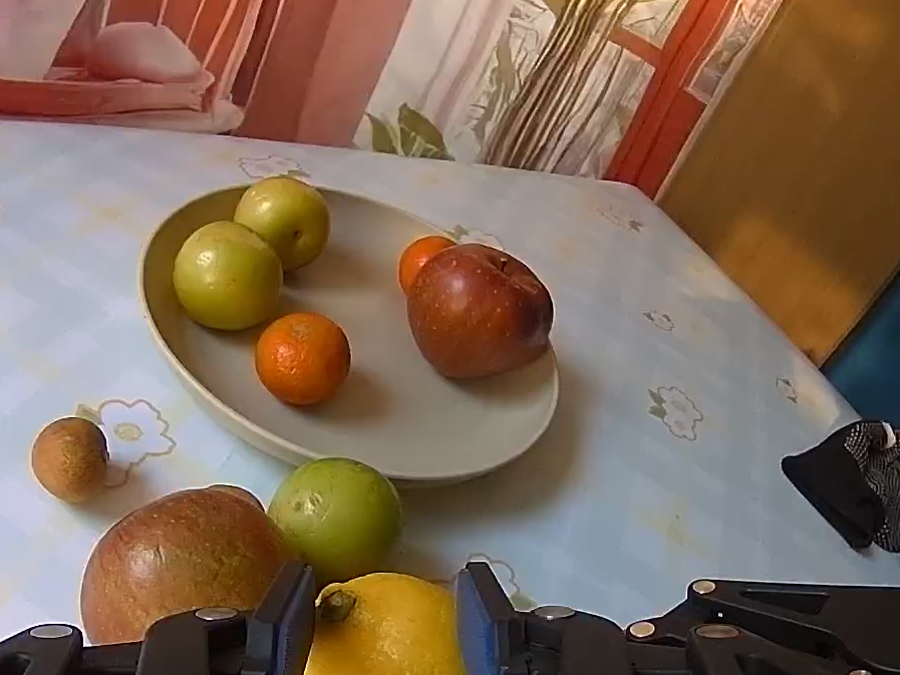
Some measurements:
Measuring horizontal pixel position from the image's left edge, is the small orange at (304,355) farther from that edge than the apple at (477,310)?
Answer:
no
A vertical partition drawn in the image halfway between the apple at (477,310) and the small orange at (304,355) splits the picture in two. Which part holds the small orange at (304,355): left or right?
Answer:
left
